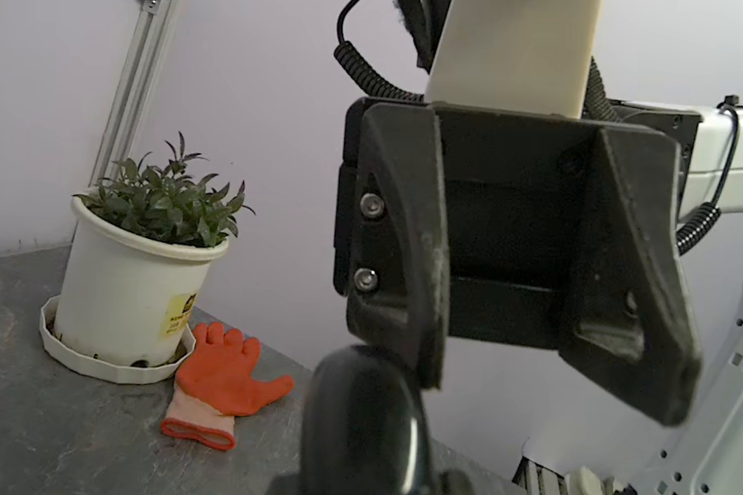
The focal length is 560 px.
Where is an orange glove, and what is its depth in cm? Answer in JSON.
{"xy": [218, 370], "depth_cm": 61.9}
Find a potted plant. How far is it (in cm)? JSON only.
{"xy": [158, 222], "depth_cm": 55.8}
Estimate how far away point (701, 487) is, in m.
0.394
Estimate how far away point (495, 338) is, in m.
0.178
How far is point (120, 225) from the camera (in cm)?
55.9
